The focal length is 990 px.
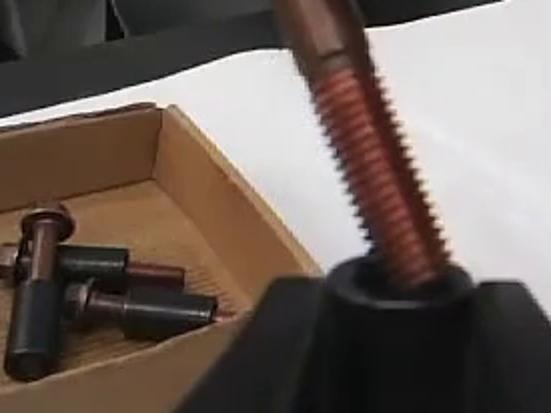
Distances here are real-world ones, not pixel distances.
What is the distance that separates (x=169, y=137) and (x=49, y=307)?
0.117 meters

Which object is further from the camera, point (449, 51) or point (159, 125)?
point (449, 51)

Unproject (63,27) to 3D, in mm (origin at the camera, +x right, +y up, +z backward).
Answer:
(-398, 339, -1893)

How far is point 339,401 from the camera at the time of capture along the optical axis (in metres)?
0.111

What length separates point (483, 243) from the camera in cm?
47.1

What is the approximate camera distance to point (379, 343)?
10.7 centimetres

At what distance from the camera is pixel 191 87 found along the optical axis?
1.944 ft

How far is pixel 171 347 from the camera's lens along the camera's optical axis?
1.159 ft

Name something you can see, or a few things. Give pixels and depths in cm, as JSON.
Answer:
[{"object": "copper bolt", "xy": [365, 173], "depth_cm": 11.1}]

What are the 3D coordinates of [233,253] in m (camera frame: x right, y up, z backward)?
(-0.018, -0.020, -0.435)

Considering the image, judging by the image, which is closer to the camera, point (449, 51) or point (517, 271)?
point (517, 271)

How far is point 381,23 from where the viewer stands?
27.61 inches

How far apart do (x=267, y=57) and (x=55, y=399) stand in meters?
0.338

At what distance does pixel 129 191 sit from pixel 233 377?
0.404 meters

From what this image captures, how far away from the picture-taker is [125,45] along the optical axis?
64.3cm

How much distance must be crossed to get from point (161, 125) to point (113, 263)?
93mm

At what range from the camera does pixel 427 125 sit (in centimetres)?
56.8

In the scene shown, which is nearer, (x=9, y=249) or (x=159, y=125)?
(x=9, y=249)
